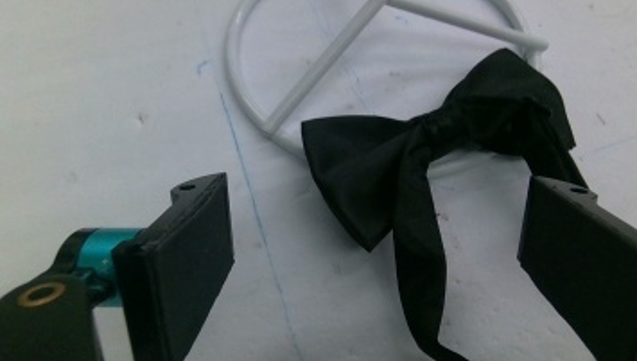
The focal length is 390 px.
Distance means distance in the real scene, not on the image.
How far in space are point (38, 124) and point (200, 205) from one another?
0.12 metres

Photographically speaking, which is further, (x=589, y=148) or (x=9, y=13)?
(x=9, y=13)

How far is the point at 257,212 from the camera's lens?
5.49 inches

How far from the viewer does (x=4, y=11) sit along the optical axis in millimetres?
189

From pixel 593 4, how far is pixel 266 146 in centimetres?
17.9

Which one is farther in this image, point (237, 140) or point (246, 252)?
point (237, 140)

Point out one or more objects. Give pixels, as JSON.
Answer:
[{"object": "black bow tie", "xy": [442, 148]}]

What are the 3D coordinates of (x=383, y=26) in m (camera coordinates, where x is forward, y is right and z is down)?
(0.182, 0.031, -0.073)

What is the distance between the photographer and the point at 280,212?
0.14 metres

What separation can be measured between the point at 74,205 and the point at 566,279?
153mm

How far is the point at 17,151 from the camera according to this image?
153mm

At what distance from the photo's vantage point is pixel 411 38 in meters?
0.18

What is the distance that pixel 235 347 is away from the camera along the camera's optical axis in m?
0.12

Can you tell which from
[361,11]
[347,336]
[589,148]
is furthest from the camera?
[361,11]

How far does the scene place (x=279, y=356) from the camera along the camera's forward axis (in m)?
0.12

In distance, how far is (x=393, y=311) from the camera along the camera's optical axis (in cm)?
12.3

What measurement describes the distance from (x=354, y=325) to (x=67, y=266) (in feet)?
0.26

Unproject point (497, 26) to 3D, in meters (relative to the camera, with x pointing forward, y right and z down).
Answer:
(0.172, 0.082, -0.070)
